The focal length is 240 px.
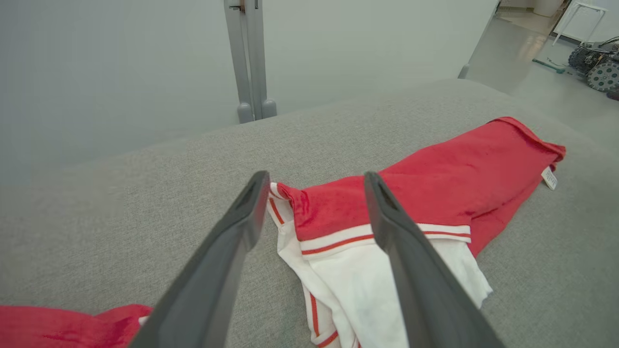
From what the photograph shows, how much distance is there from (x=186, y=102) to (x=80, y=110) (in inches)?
8.44

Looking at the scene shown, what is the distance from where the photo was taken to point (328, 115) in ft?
1.371

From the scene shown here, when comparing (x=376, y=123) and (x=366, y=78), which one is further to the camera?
(x=366, y=78)

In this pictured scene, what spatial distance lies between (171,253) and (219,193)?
0.251ft

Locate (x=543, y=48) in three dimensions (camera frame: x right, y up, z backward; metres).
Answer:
(2.872, 1.447, -2.750)

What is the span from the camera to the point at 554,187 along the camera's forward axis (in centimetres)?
31.9

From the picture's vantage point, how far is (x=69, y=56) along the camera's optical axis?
422 mm

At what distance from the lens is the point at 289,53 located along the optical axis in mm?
626

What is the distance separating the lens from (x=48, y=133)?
480 millimetres

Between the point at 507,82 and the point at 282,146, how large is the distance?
2614 mm

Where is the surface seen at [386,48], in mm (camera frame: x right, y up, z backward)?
(254, 387, -770)

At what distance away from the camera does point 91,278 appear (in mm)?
194

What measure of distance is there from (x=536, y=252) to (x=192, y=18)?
0.675 m

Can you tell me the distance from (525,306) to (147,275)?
339 millimetres

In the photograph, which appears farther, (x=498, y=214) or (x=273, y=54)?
(x=273, y=54)

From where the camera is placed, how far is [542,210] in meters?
0.286

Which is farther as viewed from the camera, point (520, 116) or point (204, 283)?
point (520, 116)

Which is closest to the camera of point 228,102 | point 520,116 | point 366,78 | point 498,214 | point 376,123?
point 498,214

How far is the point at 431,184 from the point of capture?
26.1 cm

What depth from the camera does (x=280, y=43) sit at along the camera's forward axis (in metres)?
0.596

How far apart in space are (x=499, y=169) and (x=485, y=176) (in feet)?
0.114

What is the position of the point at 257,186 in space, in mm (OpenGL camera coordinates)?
(-20, -8, -94)

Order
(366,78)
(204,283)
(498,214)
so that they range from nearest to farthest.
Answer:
1. (204,283)
2. (498,214)
3. (366,78)
